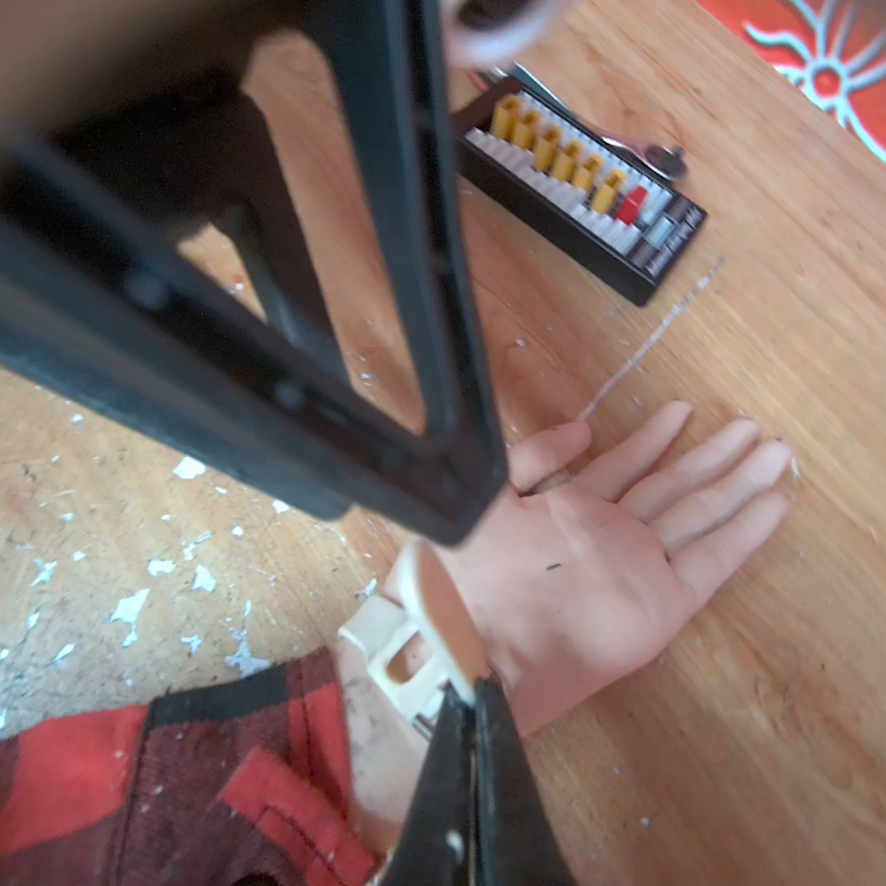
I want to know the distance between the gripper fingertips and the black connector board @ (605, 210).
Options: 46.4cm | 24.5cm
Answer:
24.5cm
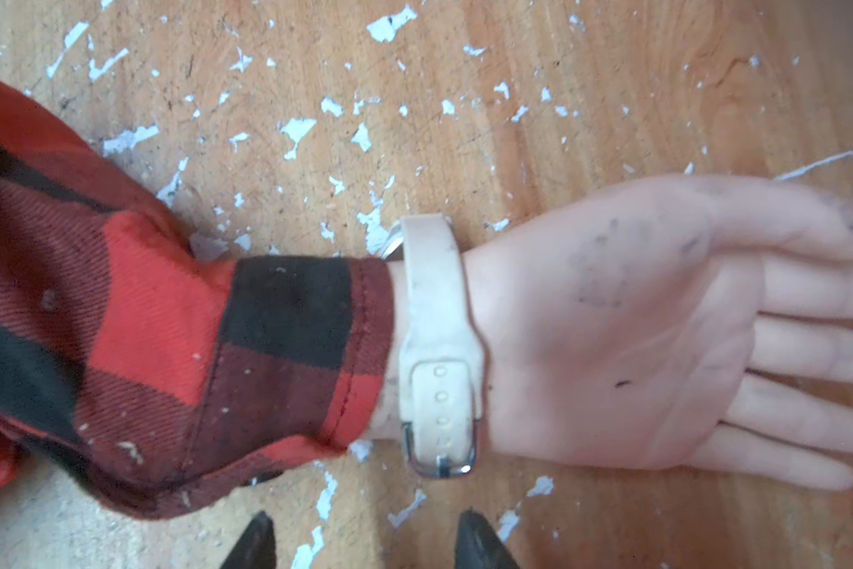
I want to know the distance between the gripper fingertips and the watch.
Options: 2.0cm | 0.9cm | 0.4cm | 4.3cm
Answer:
4.3cm
